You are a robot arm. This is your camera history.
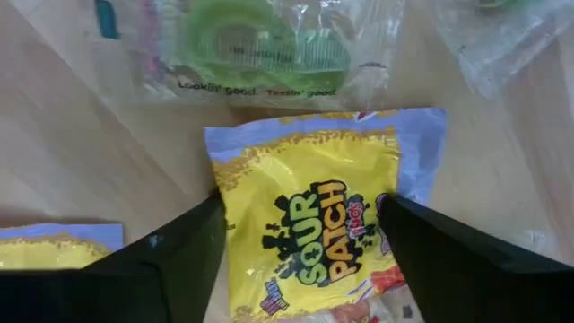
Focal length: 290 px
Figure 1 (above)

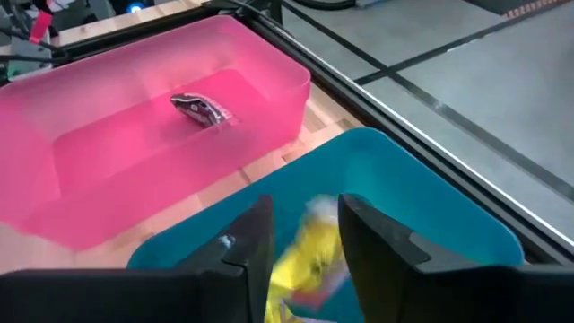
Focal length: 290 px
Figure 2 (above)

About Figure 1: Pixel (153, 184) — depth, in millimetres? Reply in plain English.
Depth: 97 millimetres.
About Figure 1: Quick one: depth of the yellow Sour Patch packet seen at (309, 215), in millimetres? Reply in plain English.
About 92 millimetres.
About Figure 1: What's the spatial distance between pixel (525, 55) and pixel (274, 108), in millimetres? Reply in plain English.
Around 76 millimetres, point to point.
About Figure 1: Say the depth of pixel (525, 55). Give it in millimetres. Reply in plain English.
Estimated at 86 millimetres.
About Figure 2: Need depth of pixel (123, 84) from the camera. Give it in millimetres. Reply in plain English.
348 millimetres.
